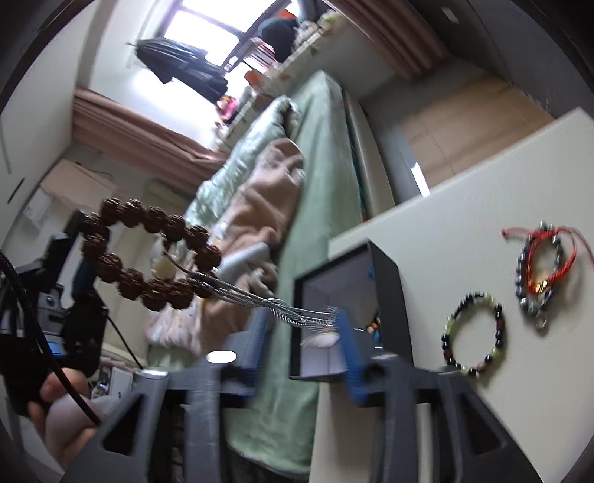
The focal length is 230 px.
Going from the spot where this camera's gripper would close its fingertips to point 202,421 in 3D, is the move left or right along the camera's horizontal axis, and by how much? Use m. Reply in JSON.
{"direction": "left", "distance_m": 0.029}

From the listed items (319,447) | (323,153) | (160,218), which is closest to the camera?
(160,218)

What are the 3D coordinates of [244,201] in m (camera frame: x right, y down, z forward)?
(-0.129, -0.125, 0.509)

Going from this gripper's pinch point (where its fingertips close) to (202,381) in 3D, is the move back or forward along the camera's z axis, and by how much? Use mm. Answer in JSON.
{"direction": "back", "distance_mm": 63}

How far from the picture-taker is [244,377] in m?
0.077

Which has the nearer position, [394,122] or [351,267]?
[351,267]

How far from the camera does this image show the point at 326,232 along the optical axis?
368 millimetres

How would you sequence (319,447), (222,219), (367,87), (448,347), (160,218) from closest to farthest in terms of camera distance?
(160,218) → (448,347) → (319,447) → (222,219) → (367,87)

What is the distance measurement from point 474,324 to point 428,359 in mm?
50

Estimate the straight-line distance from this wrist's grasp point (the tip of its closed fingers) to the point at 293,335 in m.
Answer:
0.102

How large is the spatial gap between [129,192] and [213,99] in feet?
4.200

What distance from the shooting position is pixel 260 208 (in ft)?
1.565

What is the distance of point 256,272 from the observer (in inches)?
14.98

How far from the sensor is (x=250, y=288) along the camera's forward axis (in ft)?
1.186

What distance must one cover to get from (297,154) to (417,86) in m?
1.151

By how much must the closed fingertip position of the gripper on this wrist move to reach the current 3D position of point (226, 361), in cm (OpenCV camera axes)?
(-2.9, 0.4, -5.1)

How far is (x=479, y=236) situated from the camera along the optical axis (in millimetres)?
162

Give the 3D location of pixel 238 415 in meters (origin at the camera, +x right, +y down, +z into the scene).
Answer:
(-0.107, 0.277, 0.316)

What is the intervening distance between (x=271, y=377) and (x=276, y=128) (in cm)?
76.1

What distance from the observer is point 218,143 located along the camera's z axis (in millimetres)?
1811

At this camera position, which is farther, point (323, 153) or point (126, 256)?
point (126, 256)

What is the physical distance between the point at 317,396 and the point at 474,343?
0.179m

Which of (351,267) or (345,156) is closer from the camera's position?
(351,267)

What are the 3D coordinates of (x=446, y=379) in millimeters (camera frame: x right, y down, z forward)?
(52, 44, 61)

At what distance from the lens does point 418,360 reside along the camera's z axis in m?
0.165

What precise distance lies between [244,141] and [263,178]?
0.505 meters

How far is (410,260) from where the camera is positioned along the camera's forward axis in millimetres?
217
